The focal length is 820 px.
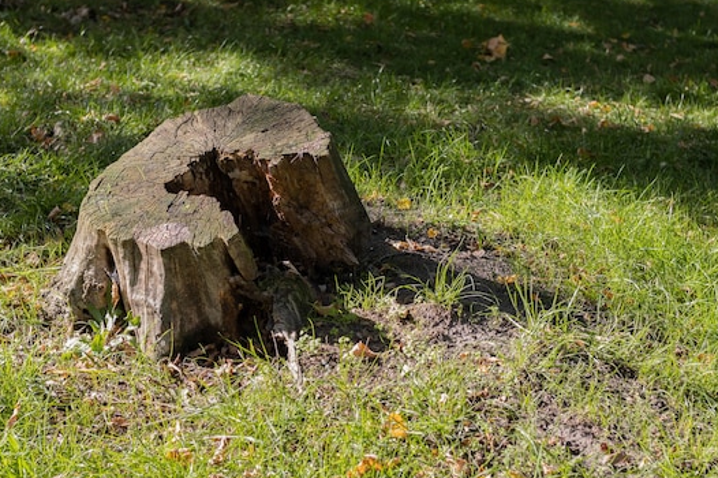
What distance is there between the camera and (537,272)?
362 cm

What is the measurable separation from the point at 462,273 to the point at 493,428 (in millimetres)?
830

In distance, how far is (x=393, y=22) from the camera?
6.74 meters

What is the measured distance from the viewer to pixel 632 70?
6148 mm

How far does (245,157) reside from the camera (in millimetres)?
3368

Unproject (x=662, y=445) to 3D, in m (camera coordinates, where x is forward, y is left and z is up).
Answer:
(2.66, -0.99, -0.67)

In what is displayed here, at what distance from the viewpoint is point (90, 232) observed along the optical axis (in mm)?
3052

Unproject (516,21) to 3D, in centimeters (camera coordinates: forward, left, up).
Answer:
(700, -134, 185)

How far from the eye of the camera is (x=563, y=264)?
3.65 meters

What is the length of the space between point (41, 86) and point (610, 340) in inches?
152

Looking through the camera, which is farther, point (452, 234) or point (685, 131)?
point (685, 131)

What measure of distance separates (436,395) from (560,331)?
63cm

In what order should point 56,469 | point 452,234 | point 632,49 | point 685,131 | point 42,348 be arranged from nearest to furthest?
point 56,469, point 42,348, point 452,234, point 685,131, point 632,49

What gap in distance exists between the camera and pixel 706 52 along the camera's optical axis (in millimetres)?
6540

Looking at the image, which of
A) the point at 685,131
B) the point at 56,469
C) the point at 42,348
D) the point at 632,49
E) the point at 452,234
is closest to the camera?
the point at 56,469

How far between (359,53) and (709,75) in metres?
2.58

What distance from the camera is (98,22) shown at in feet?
21.0

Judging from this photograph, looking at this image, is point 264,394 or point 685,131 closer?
point 264,394

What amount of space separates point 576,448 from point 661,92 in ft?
12.3

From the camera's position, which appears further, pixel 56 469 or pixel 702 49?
pixel 702 49

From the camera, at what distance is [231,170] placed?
11.2 feet

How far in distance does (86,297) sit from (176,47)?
130 inches

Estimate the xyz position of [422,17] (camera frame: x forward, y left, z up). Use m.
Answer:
(6.89, -0.53, 1.86)
